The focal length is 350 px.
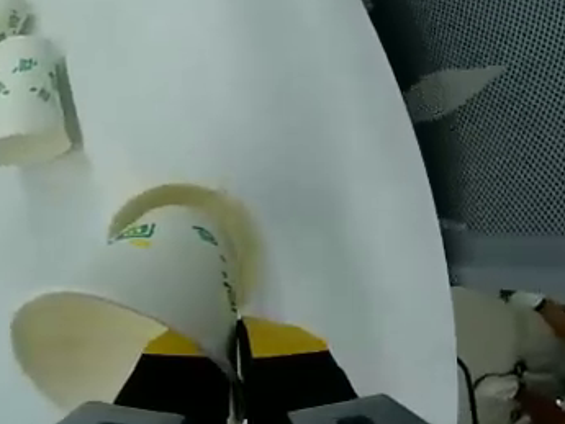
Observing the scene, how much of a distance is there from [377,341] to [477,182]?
0.147 metres

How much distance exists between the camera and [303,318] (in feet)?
0.856

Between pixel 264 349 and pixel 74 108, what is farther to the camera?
pixel 74 108

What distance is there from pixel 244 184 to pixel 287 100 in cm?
6.8

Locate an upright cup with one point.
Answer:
[218, 212]

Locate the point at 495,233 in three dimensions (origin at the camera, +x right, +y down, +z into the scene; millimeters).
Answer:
(165, 23, 233)

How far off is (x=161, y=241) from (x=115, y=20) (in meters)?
0.219

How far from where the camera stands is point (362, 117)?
247mm

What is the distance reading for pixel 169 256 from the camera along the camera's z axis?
0.098 metres

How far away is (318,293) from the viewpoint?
25.9 centimetres

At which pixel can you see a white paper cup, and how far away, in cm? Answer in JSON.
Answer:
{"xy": [164, 280], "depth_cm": 8.7}

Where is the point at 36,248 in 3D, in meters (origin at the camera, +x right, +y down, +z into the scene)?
(-0.201, 0.038, 0.237)

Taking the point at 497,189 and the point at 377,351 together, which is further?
the point at 377,351

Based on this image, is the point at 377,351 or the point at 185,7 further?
the point at 377,351

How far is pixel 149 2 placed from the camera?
0.222 meters

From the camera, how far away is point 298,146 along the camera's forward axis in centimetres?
24.5

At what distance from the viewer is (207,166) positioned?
241 millimetres

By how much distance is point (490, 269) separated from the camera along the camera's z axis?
0.803 feet

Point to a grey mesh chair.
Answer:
[533,92]

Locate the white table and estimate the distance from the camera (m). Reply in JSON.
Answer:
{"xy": [239, 12], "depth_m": 0.229}

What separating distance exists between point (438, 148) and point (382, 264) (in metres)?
0.101
